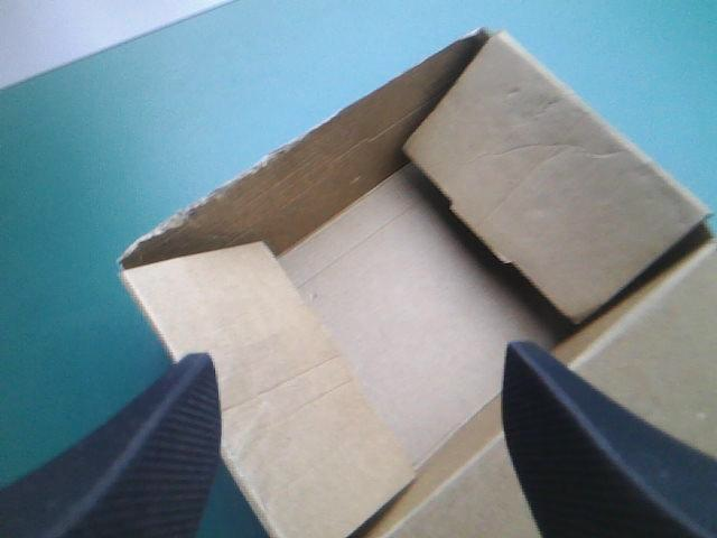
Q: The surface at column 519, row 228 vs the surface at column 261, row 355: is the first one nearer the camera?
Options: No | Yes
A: No
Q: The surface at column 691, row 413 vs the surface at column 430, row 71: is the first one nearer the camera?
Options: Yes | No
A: Yes
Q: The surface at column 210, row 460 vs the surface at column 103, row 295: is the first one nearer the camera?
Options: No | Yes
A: Yes
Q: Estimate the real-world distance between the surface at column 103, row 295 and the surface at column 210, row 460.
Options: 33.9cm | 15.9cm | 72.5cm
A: 33.9cm
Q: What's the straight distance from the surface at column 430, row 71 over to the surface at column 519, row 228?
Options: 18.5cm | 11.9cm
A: 11.9cm
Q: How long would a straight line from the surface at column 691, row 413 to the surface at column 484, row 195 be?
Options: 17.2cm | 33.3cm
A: 17.2cm
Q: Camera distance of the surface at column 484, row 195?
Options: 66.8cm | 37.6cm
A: 37.6cm
